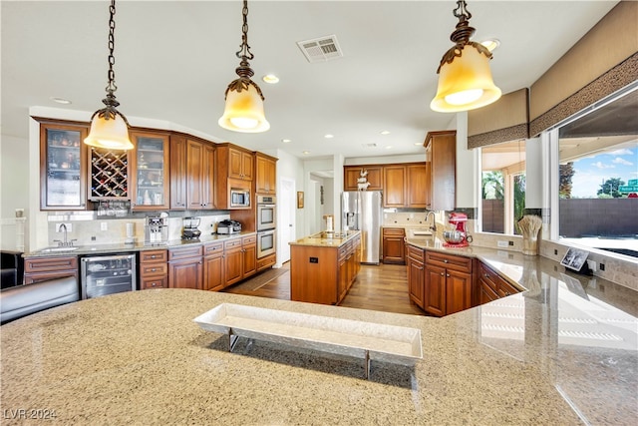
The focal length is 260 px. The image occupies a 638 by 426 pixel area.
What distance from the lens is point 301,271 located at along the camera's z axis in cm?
344

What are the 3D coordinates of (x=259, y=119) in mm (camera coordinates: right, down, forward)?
(-288, -455, 1254)

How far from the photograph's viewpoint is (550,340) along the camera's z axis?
0.96 metres

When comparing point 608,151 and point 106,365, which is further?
point 608,151

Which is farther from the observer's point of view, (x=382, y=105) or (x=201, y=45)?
(x=382, y=105)

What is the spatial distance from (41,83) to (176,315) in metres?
3.19

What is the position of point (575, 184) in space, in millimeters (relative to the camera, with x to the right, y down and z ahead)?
(2297, -259, 2309)

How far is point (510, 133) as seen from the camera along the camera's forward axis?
9.30 ft

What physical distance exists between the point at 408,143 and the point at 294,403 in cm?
531

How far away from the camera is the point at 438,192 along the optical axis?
3.66m

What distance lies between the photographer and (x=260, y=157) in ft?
17.2

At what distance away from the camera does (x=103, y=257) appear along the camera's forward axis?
10.0 ft

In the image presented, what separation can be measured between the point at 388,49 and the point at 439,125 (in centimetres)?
233

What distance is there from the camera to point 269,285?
4527 mm

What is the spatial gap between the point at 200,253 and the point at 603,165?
4410 mm

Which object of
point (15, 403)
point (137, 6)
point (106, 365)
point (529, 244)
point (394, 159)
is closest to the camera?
point (15, 403)

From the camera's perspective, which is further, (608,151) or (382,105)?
(382,105)

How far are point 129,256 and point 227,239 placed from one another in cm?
138

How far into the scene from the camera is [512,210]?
300 centimetres

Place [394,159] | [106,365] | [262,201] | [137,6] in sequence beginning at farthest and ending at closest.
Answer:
1. [394,159]
2. [262,201]
3. [137,6]
4. [106,365]

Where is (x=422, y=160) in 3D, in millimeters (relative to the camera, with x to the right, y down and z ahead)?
(2496, -1278, 6242)

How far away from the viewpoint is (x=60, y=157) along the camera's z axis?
3264 mm

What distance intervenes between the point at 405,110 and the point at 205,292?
10.5 feet
